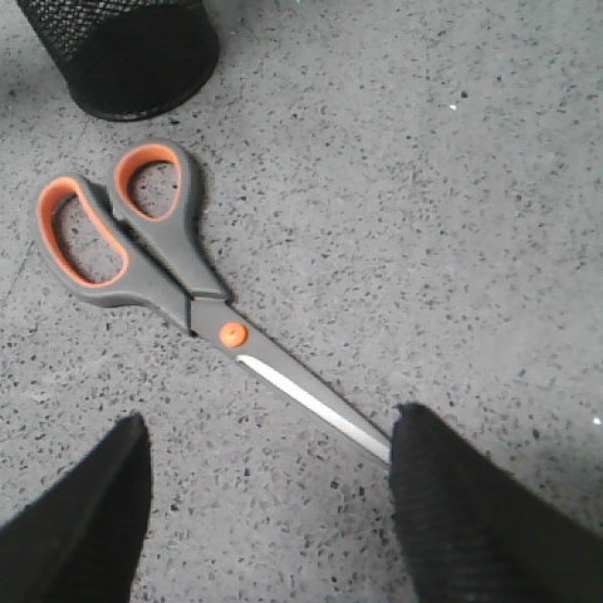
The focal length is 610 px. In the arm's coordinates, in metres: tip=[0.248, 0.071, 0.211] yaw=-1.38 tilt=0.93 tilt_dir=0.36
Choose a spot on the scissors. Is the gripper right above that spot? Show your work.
Scissors: pixel (165, 275)
Going straight down, the gripper lands at: (348, 541)
Error right in the picture: about -0.064 m
Error up in the picture: about 0.103 m
Picture right, in the arm's axes = (cos(yaw), sin(yaw)) = (cos(-1.38), sin(-1.38)) = (0.190, -0.982)
Picture up, in the arm's axes = (-sin(yaw), cos(yaw)) = (0.982, 0.190)
Move = error right * picture right + error up * picture up = -0.064 * (0.190, -0.982) + 0.103 * (0.982, 0.190) = (0.089, 0.082) m
Target = tip + move = (0.248, 0.071) + (0.089, 0.082) = (0.337, 0.153) m
Length of the move = sqrt(0.089^2 + 0.082^2) = 0.121 m
Lined up (within 0.02 m)? 0.121 >= 0.02, so no
